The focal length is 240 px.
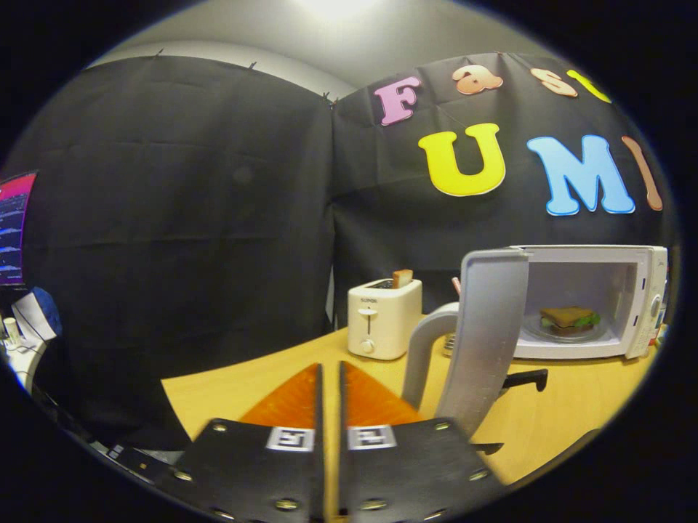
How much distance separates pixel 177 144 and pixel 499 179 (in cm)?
108.7

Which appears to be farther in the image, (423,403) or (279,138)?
(279,138)

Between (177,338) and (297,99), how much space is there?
1.316m

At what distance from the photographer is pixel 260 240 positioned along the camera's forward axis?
81.0 cm

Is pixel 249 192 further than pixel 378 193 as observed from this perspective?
No

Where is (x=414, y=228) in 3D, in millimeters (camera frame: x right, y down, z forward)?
(236, -136, 823)

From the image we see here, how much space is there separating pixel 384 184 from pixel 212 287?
0.762m

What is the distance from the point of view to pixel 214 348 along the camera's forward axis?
2.207ft

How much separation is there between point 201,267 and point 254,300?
229 millimetres

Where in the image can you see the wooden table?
[557,428]

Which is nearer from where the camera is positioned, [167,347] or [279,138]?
[167,347]

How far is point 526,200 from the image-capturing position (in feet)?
1.798

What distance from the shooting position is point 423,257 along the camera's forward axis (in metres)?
0.811

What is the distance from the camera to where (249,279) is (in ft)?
2.559

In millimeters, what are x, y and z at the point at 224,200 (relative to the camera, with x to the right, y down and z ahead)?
(-426, -247, 721)

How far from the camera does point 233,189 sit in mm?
742

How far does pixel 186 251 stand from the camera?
63.6 cm

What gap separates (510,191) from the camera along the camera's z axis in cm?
58.1

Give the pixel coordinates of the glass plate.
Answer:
(565, 339)
